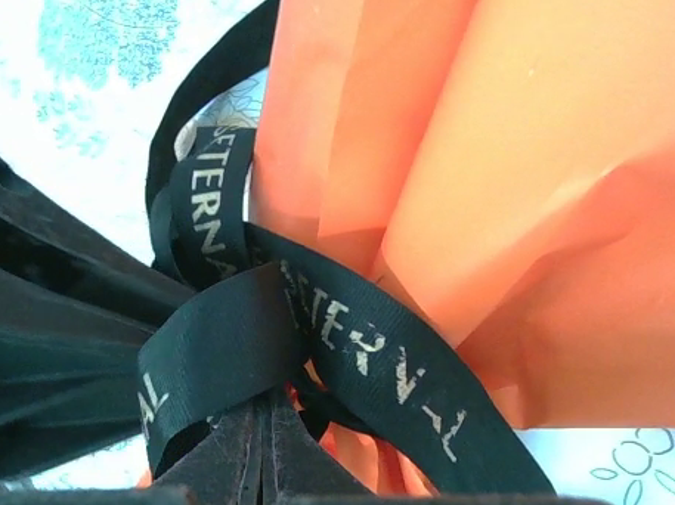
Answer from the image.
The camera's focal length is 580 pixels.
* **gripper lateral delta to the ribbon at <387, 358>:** Right: 3cm
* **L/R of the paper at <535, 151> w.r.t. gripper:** Right
